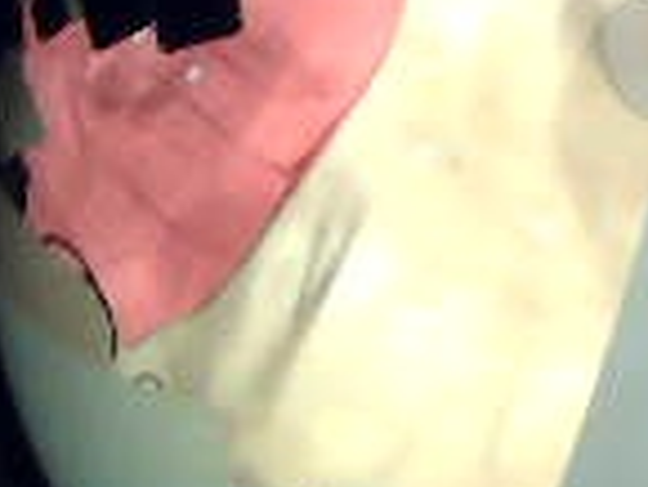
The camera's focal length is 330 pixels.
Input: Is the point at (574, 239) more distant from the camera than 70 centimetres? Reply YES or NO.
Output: NO
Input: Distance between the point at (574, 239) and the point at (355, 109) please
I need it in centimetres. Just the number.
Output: 25.1
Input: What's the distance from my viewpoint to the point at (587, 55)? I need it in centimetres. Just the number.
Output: 26.1
